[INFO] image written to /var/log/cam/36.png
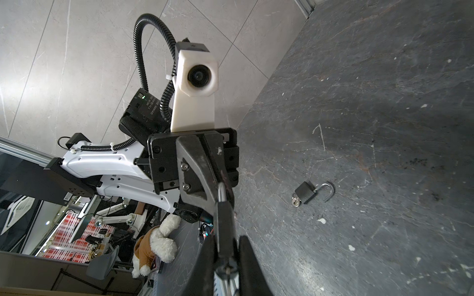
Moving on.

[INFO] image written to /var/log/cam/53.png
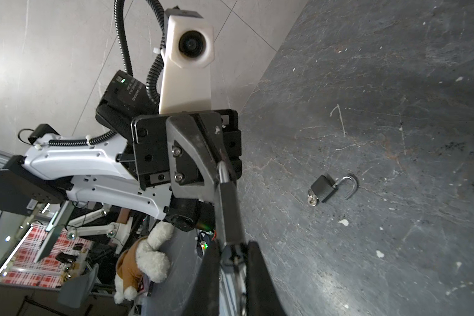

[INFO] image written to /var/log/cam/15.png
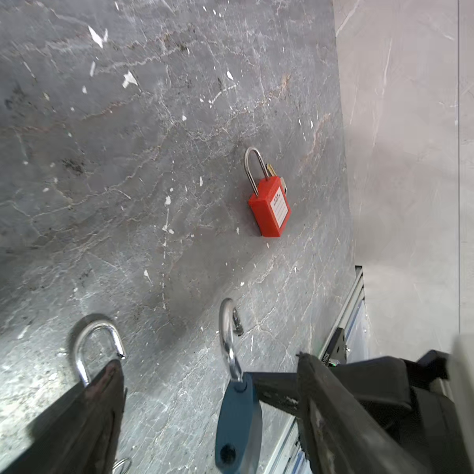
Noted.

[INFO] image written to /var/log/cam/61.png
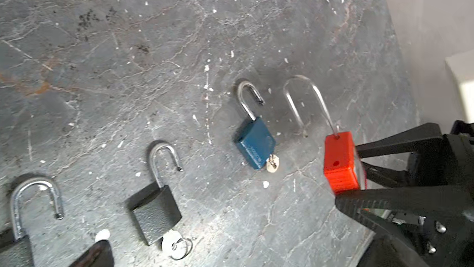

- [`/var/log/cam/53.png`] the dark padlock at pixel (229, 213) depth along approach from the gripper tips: 9 mm.
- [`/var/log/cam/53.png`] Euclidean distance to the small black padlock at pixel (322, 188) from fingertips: 270 mm.
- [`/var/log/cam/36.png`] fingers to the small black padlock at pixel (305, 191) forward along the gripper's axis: 186 mm.
